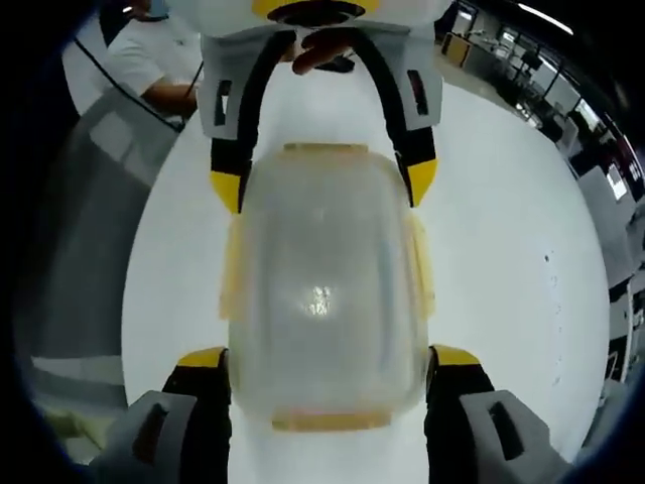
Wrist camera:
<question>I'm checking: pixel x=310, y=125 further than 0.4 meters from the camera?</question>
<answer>no</answer>
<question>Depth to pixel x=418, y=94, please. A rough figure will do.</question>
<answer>The depth is 0.08 meters.</answer>
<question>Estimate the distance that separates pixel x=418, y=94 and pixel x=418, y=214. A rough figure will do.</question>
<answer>I get 0.15 meters.</answer>
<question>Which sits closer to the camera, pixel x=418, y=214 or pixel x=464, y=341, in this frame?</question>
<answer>That would be pixel x=464, y=341.</answer>
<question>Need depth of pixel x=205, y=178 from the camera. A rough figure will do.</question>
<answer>Somewhere near 0.22 meters.</answer>
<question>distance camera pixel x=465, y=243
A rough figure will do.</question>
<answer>0.20 meters, roughly.</answer>
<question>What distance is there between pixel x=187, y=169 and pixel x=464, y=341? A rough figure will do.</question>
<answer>It comes to 0.38 meters.</answer>
